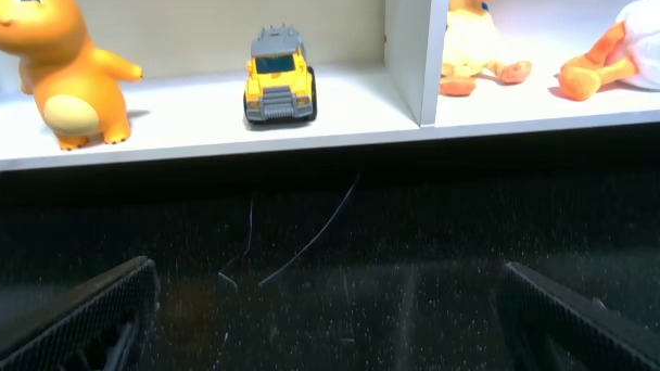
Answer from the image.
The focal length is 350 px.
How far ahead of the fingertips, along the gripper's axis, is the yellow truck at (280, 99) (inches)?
9.0 inches
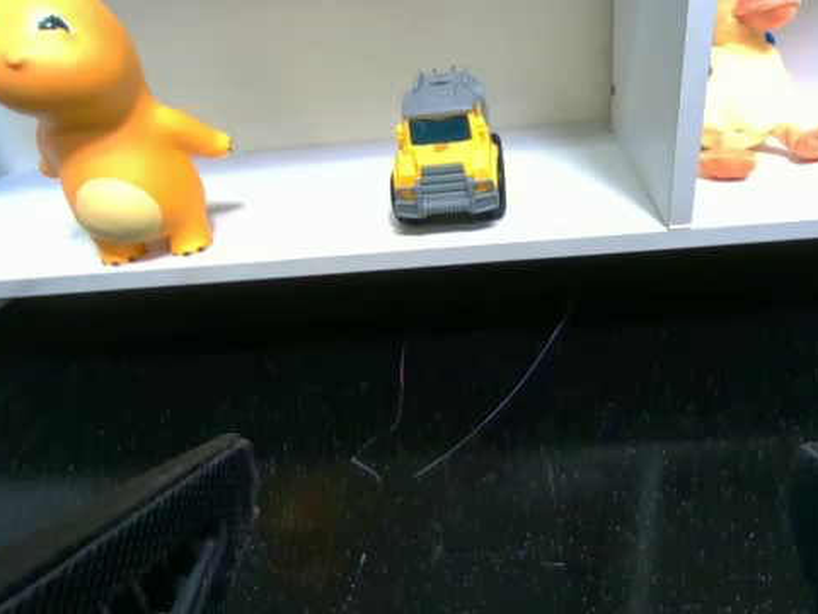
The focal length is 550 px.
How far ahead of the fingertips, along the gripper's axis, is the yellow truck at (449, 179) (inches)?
9.1 inches
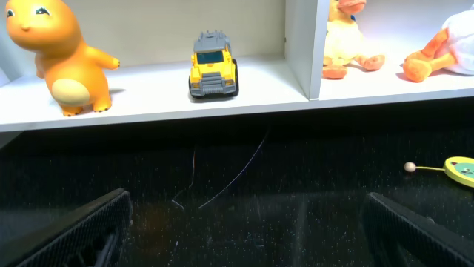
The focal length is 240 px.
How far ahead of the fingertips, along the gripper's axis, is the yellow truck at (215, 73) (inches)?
9.2 inches
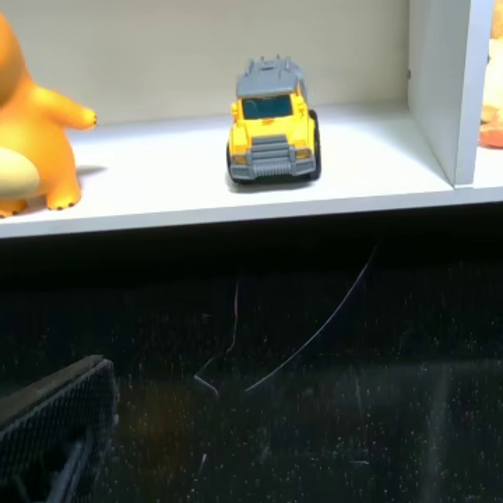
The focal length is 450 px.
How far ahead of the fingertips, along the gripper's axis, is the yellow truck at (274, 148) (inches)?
9.1 inches
